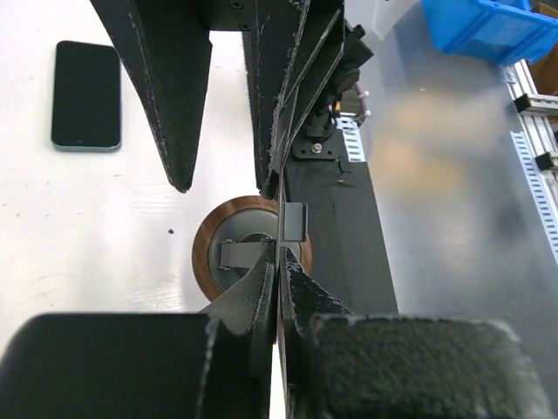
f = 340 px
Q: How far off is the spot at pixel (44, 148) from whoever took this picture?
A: 36.9 centimetres from the camera.
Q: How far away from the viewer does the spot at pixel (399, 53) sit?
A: I'd say 60.6 centimetres.
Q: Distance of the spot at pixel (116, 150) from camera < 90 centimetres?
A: Yes.
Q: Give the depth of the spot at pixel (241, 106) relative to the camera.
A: About 46.9 centimetres.
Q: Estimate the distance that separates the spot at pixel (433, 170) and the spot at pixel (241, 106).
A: About 31.6 centimetres, straight-line.
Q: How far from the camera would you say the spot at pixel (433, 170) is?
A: It's roughly 54.4 centimetres from the lens.
